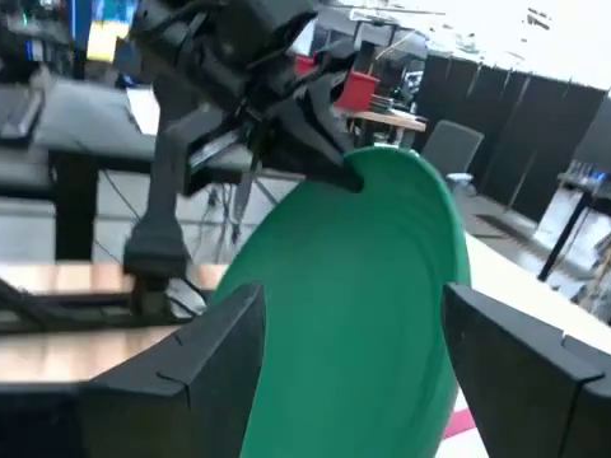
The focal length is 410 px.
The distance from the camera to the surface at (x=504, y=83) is 469.6 centimetres.
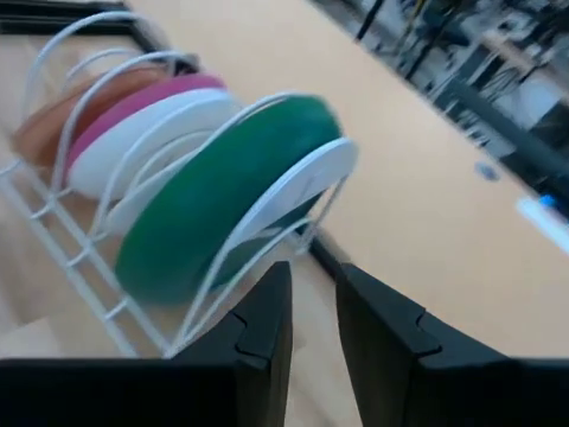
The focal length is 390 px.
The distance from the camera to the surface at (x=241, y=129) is 26.8 centimetres.
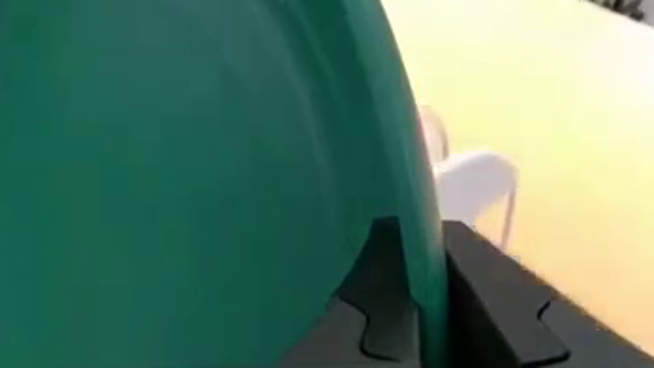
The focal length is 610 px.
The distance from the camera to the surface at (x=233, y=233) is 14.4 centimetres.
